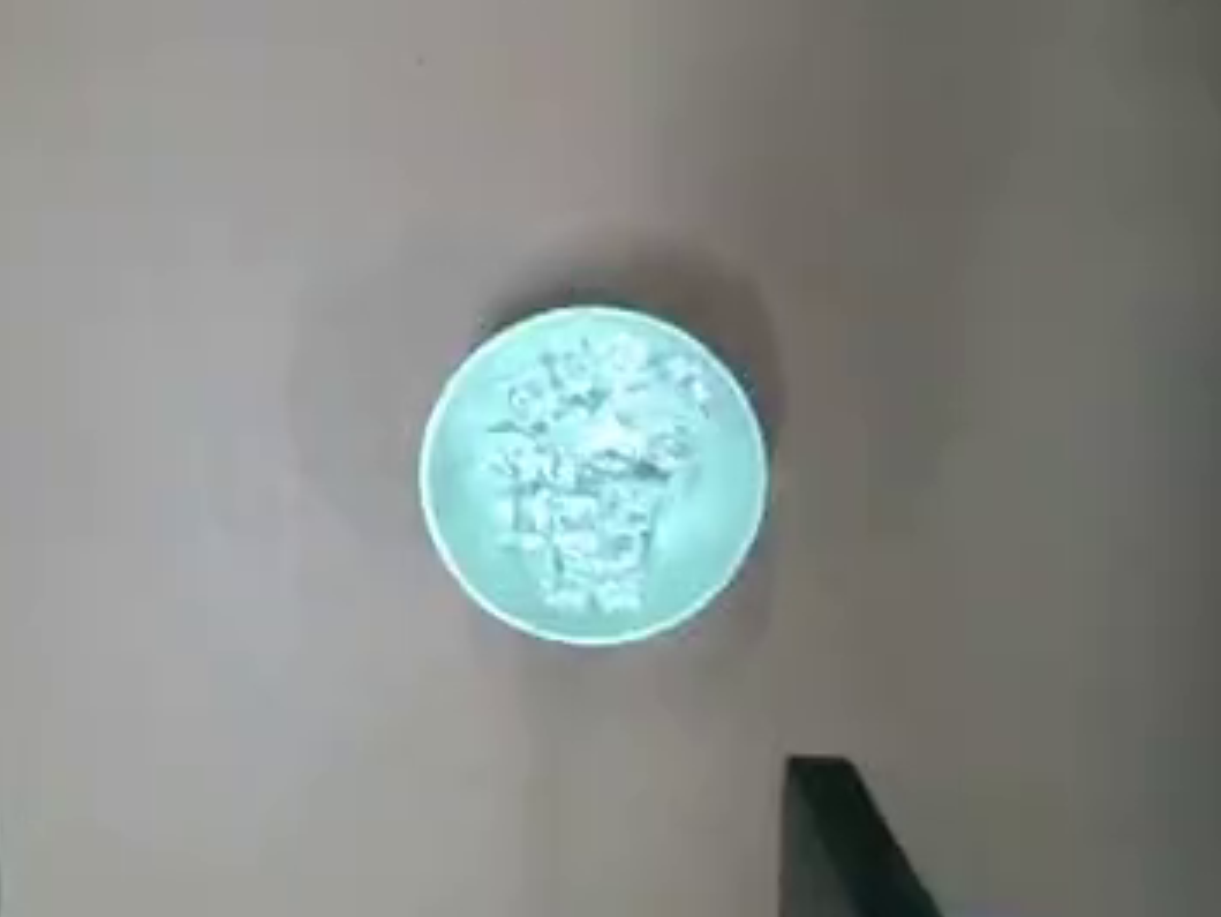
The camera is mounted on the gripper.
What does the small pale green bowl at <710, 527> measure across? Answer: The width of the small pale green bowl at <710, 527> is 14.1 cm.
